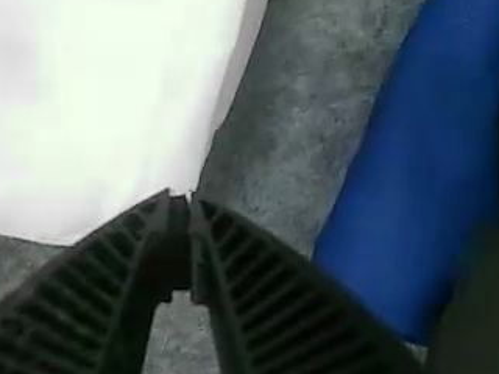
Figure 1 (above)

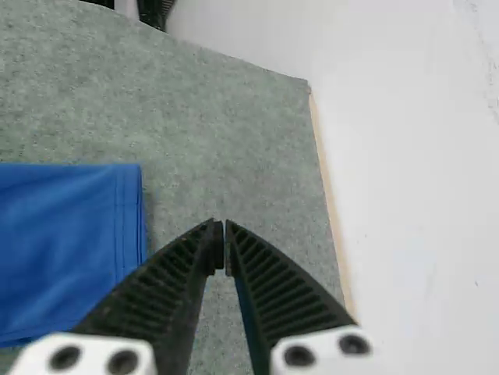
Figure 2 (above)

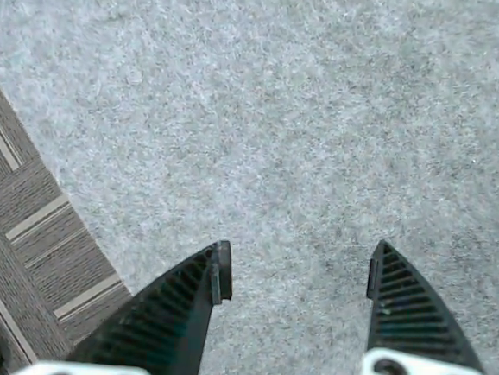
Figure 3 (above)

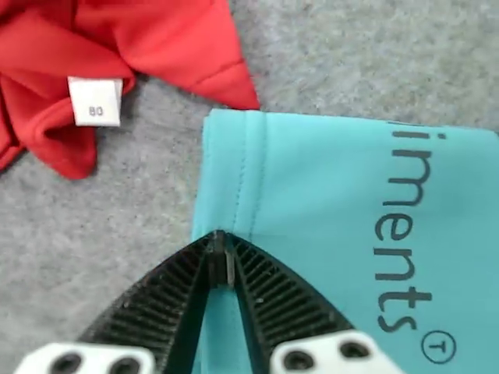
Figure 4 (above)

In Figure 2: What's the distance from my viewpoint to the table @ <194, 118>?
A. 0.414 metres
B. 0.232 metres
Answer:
A.
